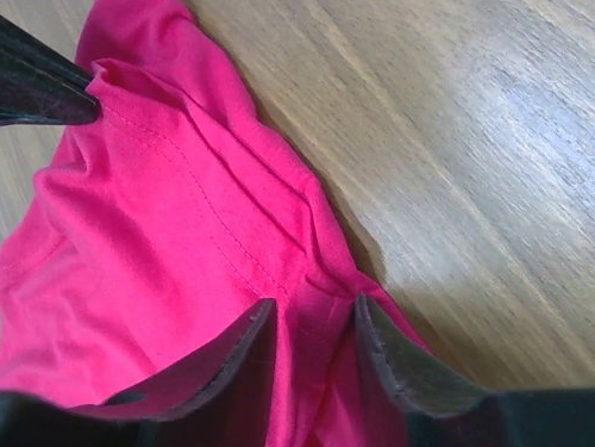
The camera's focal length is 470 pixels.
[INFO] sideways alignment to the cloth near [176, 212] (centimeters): 5 to the left
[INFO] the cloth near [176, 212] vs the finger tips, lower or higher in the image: higher
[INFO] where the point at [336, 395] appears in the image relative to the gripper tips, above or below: below
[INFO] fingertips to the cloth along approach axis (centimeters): 5
